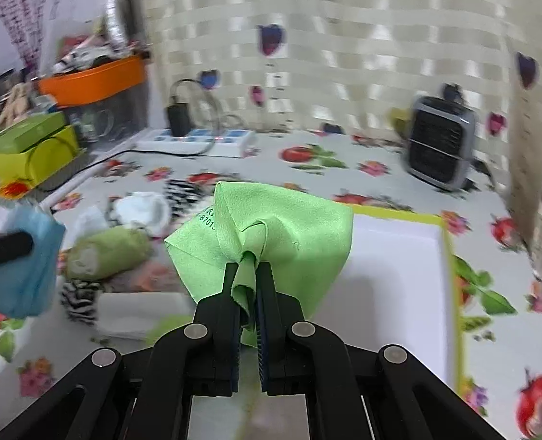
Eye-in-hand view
What's the depth of pixel (x=431, y=92) in this frame in centimeters?
46.4
Of the bunched green cloth located at (x=270, y=226) and pixel (x=356, y=152), is the latter farther from the camera? Return a boolean.
True
Estimate how far from the lens the power strip located at (x=198, y=140) is. In centimeters, please.
56.0
depth from camera for pixel (x=157, y=349)
In centimeters, please.
6.9
The orange tub located at (x=97, y=84) is how far from the bunched green cloth located at (x=270, y=226) in centimeters?
62.3
How far does the camera sit from the orange tub located at (x=97, y=84) in centimeters?
52.0
Estimate depth: the small grey heater located at (x=441, y=147). In centimeters, please.
38.5
depth of pixel (x=194, y=373)
In centimeters, please.
6.8
